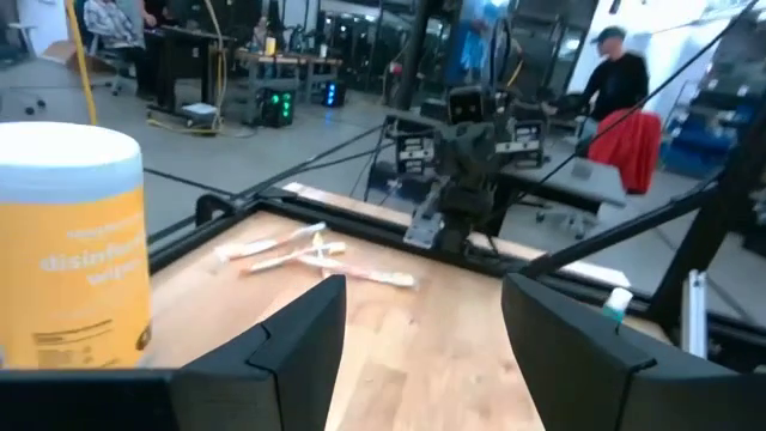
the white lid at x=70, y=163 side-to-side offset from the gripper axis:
21.9 centimeters left
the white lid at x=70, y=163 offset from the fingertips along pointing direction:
15.3 centimeters
